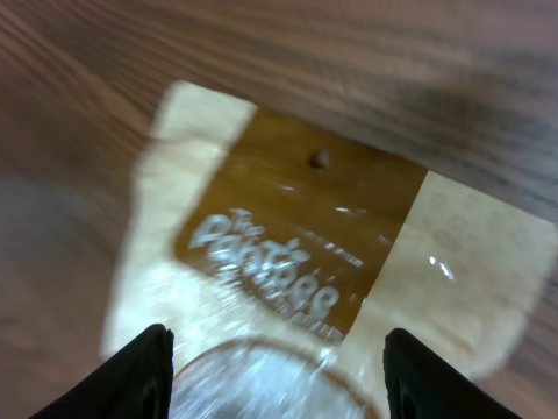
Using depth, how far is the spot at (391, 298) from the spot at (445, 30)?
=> about 9.0 cm
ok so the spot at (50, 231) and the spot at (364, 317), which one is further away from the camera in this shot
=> the spot at (50, 231)
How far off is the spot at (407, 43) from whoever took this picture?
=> about 12.8 cm
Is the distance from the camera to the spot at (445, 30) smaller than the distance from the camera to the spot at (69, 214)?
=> yes
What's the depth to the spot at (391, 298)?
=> about 11.8 cm
